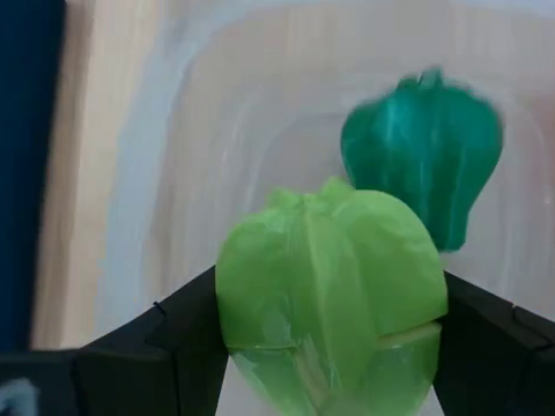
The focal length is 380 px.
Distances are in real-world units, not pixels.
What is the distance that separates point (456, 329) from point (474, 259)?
0.276 feet

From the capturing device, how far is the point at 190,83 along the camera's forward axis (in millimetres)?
172

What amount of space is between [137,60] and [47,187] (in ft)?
0.24

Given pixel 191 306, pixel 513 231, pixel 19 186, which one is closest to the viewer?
pixel 191 306

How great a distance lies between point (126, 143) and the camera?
174mm

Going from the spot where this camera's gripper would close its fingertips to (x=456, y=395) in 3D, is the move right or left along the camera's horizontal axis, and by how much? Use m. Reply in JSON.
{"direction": "right", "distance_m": 0.025}

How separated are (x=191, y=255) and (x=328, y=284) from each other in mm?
101

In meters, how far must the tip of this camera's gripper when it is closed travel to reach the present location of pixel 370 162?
0.04

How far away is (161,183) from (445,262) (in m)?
0.13

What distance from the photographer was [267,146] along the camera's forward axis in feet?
0.54

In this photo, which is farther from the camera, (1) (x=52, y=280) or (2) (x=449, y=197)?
(1) (x=52, y=280)

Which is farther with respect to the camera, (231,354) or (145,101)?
(145,101)

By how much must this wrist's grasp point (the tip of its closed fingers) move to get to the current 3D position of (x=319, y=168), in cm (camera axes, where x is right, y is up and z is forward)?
(0.6, 3.6, 5.0)

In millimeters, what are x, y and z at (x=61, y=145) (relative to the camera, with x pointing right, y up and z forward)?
(-103, 30, 179)

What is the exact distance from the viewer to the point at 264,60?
0.550ft

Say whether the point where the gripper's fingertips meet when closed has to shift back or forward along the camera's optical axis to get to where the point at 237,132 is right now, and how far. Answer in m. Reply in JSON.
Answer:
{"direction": "forward", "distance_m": 0.057}

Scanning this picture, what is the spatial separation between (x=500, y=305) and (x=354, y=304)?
1.11 inches

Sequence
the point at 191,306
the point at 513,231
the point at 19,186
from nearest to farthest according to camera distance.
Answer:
the point at 191,306
the point at 513,231
the point at 19,186

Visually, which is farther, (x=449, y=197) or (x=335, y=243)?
(x=449, y=197)

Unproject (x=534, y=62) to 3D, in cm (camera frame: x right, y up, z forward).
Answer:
(10.6, 6.0, 15.1)

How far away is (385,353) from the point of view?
7.8 centimetres

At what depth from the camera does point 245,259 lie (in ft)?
0.27

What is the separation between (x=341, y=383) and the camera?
3.00 inches

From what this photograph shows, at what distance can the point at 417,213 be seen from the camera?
0.358ft

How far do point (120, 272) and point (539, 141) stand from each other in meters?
0.19

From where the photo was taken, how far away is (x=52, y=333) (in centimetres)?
17.3

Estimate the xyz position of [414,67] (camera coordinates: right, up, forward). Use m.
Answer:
(0.058, 0.060, 0.157)
